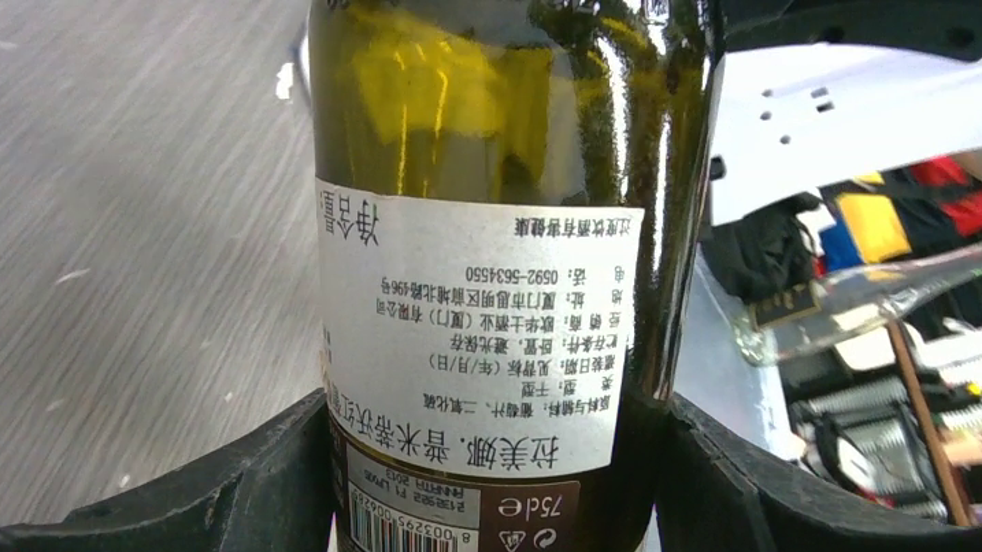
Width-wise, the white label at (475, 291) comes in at 5.4 cm.
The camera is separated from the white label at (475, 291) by 9.1 cm.
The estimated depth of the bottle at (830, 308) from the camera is 69.4 cm.
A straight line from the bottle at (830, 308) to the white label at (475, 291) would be 71.8 cm long.
